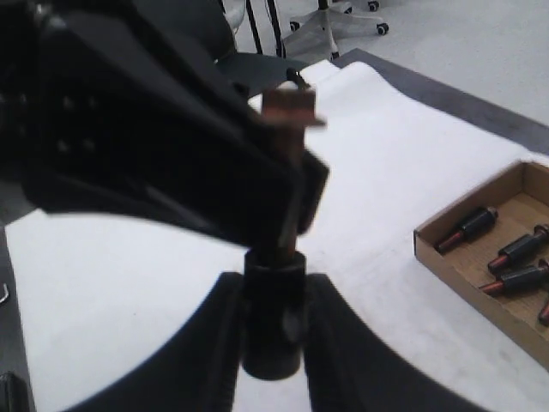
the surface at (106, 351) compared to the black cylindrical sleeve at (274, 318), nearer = the black cylindrical sleeve at (274, 318)
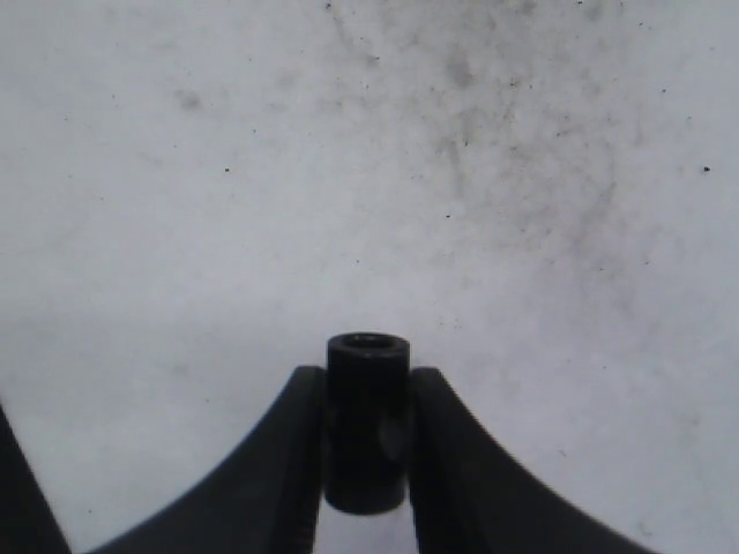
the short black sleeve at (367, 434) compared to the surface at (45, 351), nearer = the short black sleeve at (367, 434)
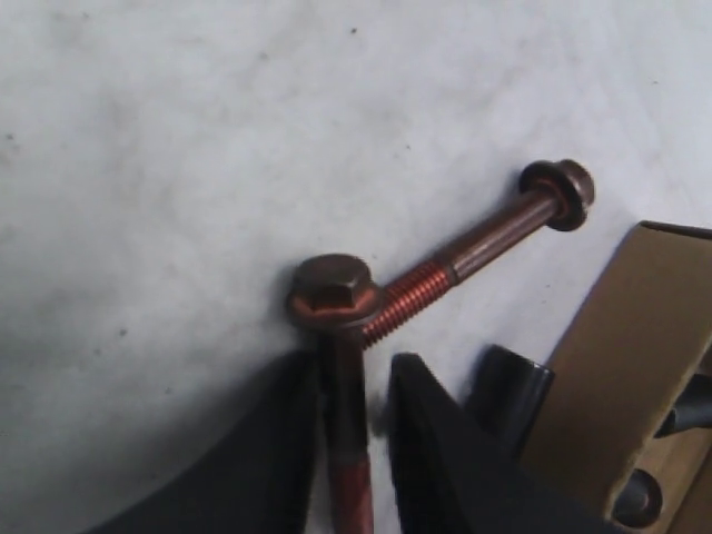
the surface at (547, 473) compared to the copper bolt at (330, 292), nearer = the copper bolt at (330, 292)
